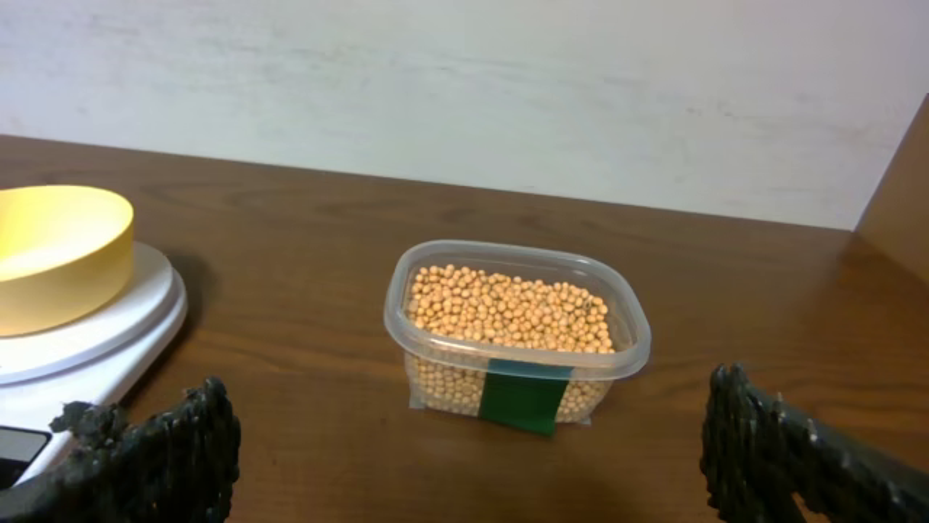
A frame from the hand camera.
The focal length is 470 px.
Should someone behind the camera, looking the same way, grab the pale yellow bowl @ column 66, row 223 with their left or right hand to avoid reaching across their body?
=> left
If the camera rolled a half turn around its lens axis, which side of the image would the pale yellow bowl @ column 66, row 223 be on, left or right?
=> right
